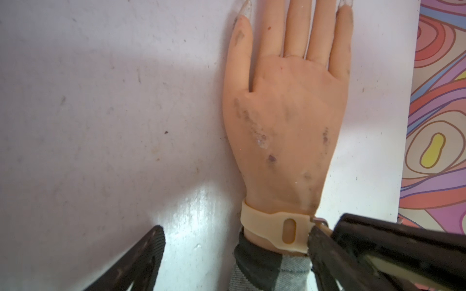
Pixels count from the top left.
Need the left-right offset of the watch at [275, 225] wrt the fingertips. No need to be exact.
Right 3 centimeters.

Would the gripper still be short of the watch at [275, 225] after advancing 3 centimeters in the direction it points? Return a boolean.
False

